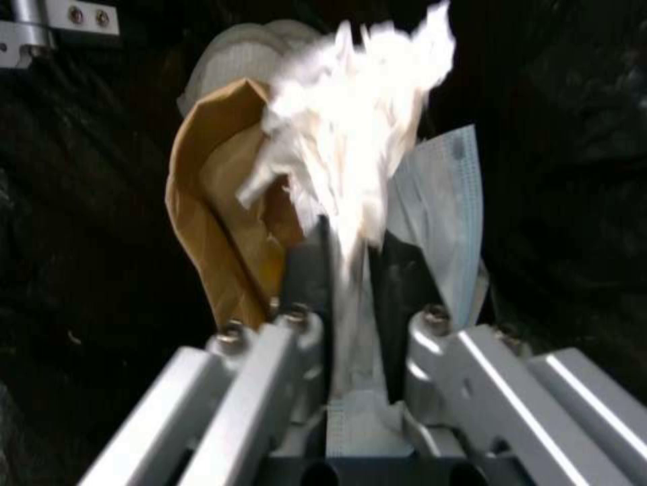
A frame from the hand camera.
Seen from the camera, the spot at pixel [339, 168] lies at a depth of 11.7 cm.
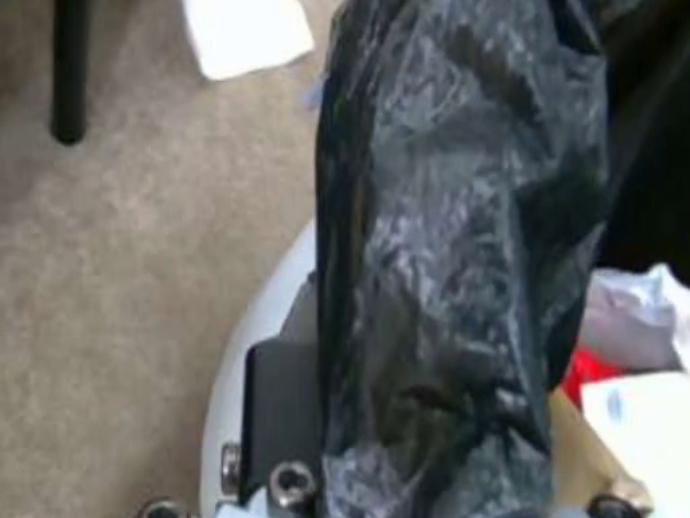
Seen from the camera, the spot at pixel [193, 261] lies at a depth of 51.1 cm.
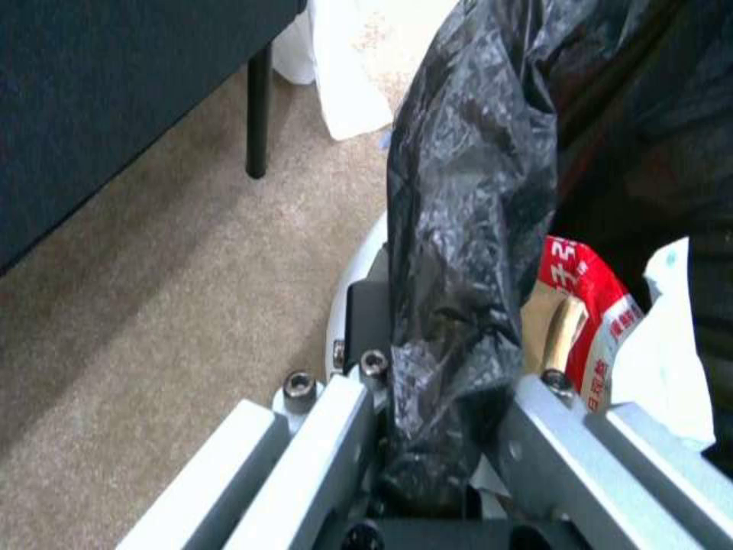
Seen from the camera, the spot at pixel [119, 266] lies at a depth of 42.2 cm.
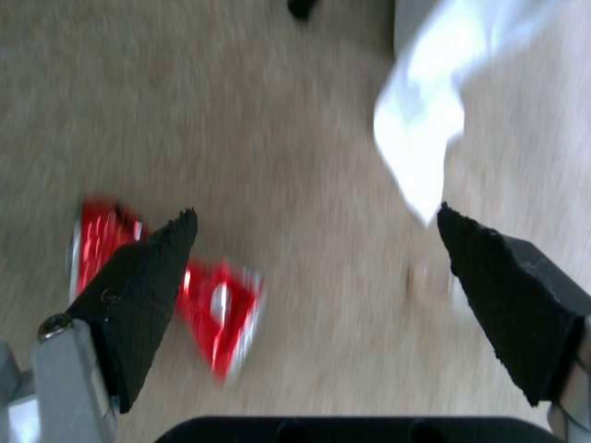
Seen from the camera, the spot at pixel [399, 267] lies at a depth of 33.1 cm.
